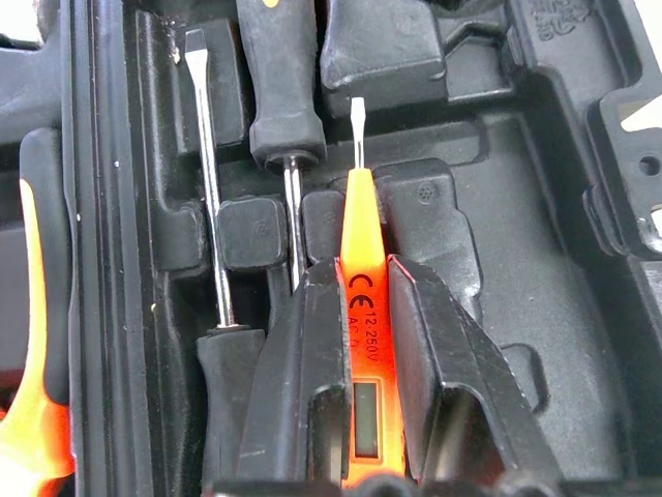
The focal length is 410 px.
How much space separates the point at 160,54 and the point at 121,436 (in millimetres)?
110

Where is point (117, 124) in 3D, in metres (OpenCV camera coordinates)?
(-0.059, -0.035, 0.114)

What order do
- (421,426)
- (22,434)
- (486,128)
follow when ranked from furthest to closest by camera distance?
(486,128)
(22,434)
(421,426)

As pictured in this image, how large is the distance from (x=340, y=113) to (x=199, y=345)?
0.075 meters

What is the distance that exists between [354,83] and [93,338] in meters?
0.097

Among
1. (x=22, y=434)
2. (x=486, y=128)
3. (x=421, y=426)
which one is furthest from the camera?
(x=486, y=128)

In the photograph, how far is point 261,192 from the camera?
13.0 centimetres

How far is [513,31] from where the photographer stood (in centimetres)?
11.4

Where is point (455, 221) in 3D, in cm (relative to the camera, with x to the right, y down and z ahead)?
(3.2, -0.8, 10.5)

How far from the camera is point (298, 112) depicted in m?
0.112

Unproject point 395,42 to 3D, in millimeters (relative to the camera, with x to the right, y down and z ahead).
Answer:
(18, -58, 114)

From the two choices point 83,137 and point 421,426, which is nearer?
point 421,426

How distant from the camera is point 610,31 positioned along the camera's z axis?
10.9cm

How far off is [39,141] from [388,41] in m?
0.104

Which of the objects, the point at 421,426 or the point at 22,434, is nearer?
the point at 421,426

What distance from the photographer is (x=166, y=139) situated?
0.121 metres

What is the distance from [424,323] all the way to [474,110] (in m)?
0.072

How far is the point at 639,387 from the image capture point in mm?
105

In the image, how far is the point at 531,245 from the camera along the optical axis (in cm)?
11.9

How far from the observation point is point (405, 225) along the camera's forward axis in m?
0.106

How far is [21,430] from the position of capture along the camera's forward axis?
0.103m

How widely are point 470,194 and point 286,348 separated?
72mm
